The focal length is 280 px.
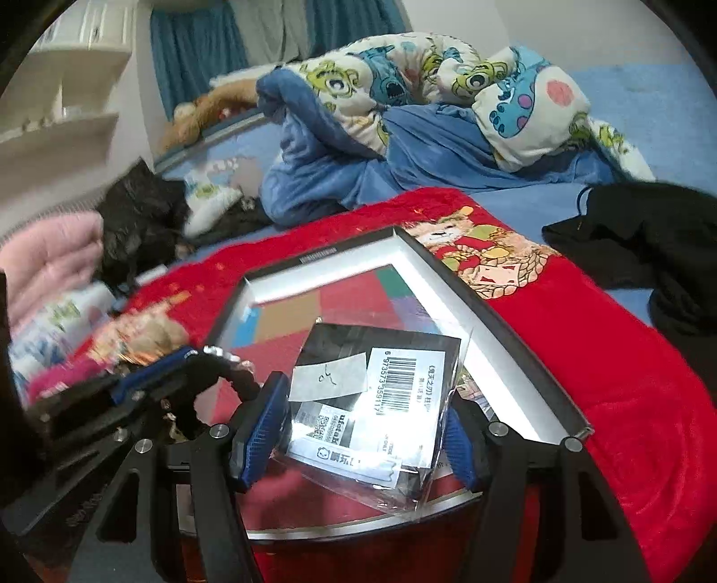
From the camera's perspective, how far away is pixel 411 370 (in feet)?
0.328

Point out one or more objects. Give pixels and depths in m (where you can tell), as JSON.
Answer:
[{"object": "flat plastic-wrapped packet", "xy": [377, 390], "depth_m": 0.099}, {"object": "white shelf", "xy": [67, 89]}]

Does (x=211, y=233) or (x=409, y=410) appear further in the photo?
(x=211, y=233)

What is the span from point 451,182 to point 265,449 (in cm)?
71.3

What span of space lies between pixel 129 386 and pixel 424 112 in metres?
0.875

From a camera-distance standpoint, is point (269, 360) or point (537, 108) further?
point (537, 108)

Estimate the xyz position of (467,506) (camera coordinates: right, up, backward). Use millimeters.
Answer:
(42, -76, -78)

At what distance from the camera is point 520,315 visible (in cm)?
18.6

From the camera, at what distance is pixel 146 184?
930 mm

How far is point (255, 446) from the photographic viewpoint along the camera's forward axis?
0.074 metres

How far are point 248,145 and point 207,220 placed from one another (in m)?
0.402

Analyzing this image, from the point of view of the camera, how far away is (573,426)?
0.078 m

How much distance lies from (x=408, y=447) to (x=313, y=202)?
0.729 meters

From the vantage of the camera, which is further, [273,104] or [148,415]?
[273,104]

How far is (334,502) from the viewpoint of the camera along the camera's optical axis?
0.106 m

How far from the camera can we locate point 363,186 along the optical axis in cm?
69.7

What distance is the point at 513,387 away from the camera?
0.125 meters

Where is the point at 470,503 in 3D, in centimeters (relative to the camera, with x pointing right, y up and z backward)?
(4.2, -7.4, -7.7)
